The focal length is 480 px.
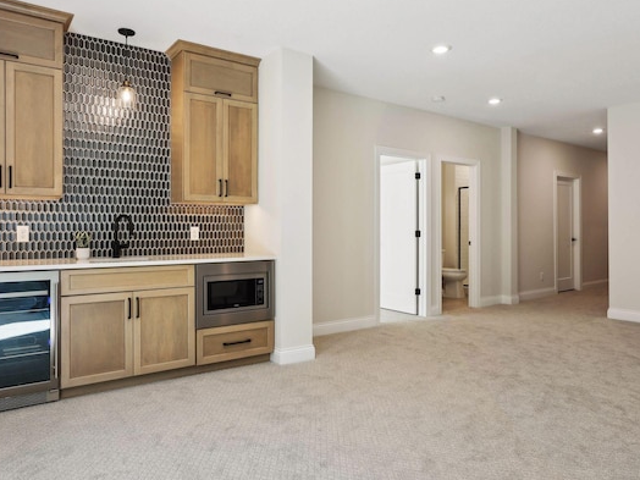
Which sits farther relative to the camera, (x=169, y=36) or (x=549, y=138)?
(x=549, y=138)

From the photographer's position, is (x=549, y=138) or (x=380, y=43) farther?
(x=549, y=138)

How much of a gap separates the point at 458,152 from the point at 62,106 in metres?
4.74

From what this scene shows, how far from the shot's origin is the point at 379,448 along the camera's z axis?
8.04 ft

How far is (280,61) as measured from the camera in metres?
3.92

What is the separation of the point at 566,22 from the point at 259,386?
3.42 metres

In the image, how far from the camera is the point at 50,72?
10.7ft

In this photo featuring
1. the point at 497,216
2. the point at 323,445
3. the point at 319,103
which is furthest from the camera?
the point at 497,216

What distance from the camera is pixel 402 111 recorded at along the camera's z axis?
5710 mm

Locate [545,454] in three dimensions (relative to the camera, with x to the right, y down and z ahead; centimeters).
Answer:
(112, 107, 239)

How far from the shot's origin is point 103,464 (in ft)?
7.45

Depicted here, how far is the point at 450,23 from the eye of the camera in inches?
137

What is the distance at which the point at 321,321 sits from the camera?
5.01 meters

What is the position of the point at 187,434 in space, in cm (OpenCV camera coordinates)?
(-72, 106, 261)

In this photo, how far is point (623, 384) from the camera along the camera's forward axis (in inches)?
136

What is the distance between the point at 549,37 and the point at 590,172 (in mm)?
5821

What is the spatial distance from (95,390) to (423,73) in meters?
3.86

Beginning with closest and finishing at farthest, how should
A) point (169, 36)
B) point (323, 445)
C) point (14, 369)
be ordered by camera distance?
point (323, 445)
point (14, 369)
point (169, 36)

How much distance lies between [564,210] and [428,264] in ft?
12.4

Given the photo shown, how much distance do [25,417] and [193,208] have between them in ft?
6.60

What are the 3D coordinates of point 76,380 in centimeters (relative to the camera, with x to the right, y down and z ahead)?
(-159, 92, 314)

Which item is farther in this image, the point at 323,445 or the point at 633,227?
the point at 633,227

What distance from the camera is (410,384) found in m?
3.46
